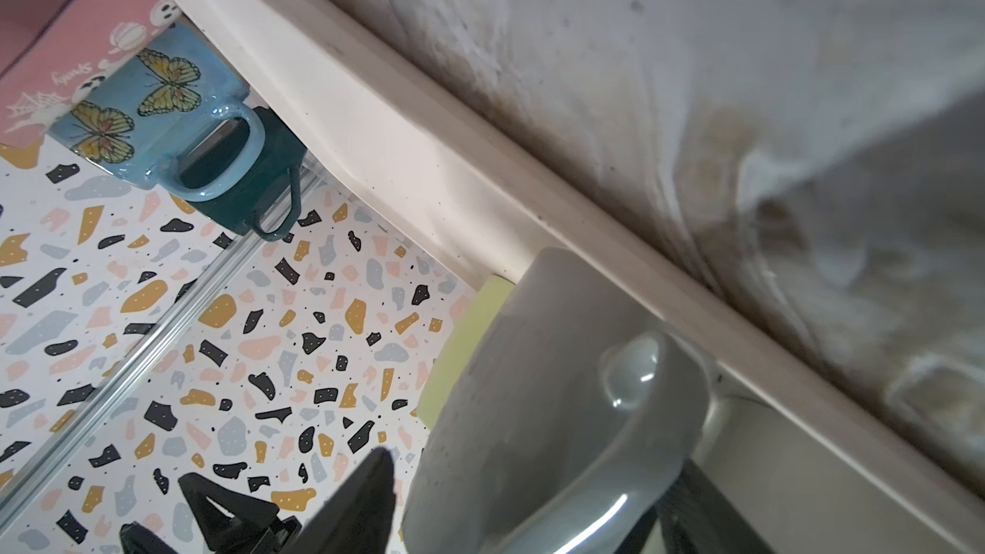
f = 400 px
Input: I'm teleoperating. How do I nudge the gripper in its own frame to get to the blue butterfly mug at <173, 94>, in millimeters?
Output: left 257, up 47, forward 247
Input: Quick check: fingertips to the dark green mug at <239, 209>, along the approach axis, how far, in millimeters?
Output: 303
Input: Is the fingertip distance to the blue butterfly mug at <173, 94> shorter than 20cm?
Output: No
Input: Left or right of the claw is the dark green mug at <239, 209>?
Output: left
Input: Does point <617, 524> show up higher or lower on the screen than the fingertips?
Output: Lower
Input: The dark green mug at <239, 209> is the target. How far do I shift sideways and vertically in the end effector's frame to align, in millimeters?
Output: left 278, down 62
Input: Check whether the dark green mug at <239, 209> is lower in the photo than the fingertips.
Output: No
